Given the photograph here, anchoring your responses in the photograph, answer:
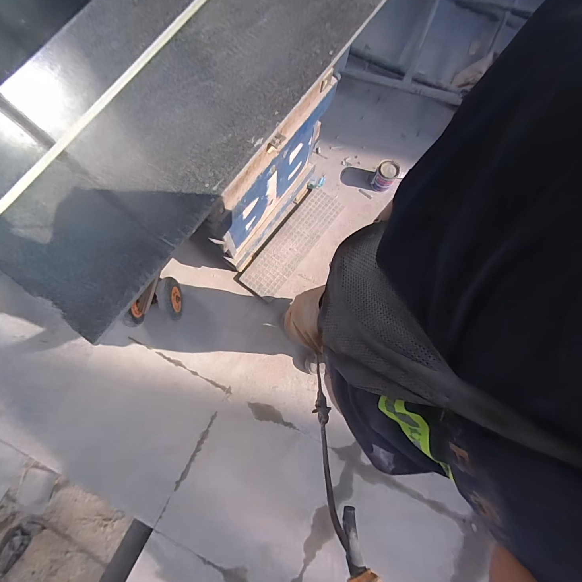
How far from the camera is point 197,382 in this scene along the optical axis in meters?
1.319

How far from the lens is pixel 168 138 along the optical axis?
2.407 feet

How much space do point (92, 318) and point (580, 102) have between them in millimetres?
768

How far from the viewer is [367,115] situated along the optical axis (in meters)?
1.523

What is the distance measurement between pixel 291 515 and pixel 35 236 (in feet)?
4.247

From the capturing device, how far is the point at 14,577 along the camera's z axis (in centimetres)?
118.1

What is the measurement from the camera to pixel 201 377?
4.349 ft

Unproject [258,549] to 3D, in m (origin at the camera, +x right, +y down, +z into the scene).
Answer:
(-0.127, 1.008, 1.217)

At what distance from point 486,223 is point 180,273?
1.319 metres

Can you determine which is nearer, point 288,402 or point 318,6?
point 318,6

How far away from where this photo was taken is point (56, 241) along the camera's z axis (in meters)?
0.680

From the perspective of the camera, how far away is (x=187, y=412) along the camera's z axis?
1.288 meters

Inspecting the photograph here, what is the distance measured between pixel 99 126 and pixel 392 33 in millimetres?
1587

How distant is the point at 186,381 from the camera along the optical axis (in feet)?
4.305

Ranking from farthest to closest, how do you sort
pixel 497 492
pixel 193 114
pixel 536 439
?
pixel 193 114, pixel 497 492, pixel 536 439

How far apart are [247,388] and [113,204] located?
0.900 m

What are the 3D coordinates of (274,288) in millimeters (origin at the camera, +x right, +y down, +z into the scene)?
(-75, -12, 1376)

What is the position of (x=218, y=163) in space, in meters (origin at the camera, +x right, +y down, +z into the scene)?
(-0.171, -0.298, 0.727)

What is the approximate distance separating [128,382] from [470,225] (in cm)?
137.6

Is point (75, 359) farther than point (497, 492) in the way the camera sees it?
Yes

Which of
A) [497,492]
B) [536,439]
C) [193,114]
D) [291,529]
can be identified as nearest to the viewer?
[536,439]

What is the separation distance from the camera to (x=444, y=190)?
237 mm
